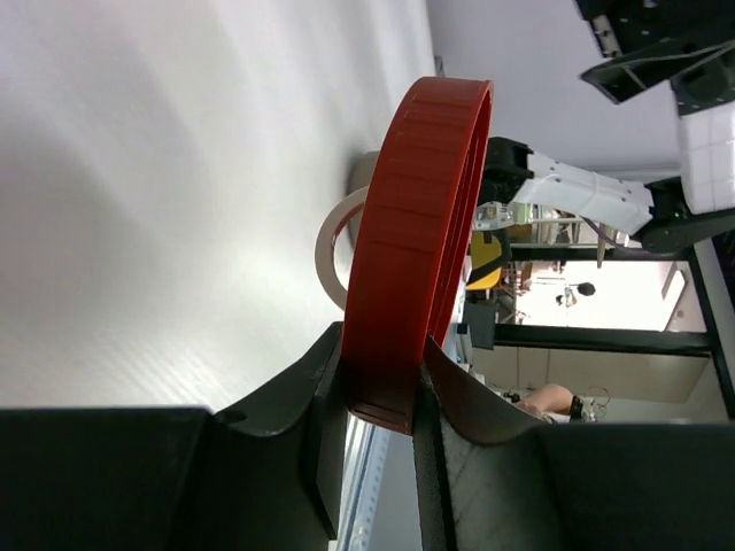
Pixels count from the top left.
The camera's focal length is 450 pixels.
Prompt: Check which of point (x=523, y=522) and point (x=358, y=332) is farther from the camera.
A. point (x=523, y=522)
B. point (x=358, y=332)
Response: B.

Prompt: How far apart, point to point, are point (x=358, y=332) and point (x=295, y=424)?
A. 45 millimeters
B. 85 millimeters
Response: A.

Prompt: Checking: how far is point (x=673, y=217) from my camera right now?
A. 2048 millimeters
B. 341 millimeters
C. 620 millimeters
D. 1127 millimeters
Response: C.

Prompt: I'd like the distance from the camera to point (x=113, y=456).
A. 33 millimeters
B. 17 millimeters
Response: A.

